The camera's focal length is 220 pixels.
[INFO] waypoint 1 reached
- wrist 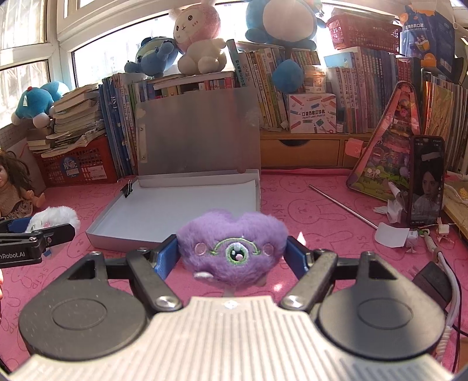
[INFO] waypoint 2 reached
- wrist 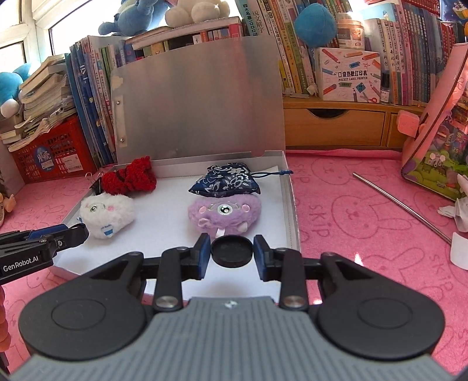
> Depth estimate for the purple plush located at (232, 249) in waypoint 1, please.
11.4 centimetres
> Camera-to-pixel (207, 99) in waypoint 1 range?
48.7 centimetres
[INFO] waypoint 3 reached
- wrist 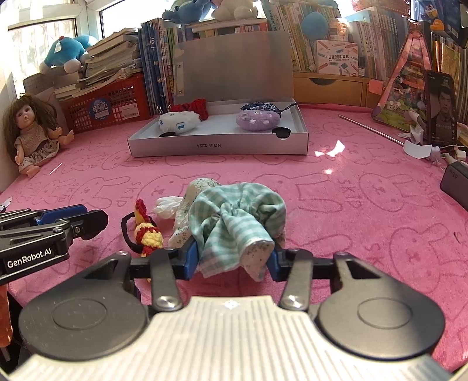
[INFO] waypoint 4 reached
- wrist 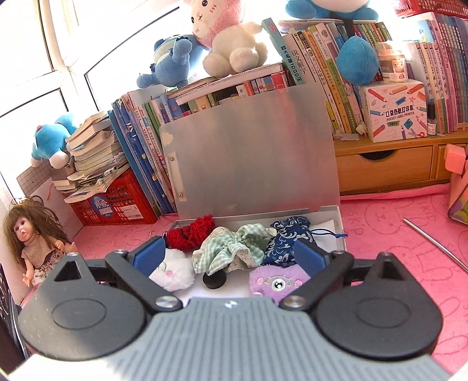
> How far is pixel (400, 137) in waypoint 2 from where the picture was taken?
32.2 centimetres
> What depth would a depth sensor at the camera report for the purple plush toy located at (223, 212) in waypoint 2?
21.7 centimetres
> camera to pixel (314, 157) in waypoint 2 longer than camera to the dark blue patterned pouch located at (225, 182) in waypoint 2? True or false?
True
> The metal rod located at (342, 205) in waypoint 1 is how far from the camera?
38.1 centimetres
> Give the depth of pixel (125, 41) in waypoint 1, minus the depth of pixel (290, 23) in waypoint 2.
29.2 centimetres
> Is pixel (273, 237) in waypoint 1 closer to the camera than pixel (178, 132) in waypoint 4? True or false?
True
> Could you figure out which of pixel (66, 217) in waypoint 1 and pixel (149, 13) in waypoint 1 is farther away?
Pixel (149, 13) in waypoint 1
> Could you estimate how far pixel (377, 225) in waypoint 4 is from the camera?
27.9 centimetres
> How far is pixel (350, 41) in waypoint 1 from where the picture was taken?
41.1 centimetres
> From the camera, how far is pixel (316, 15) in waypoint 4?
27.9 centimetres
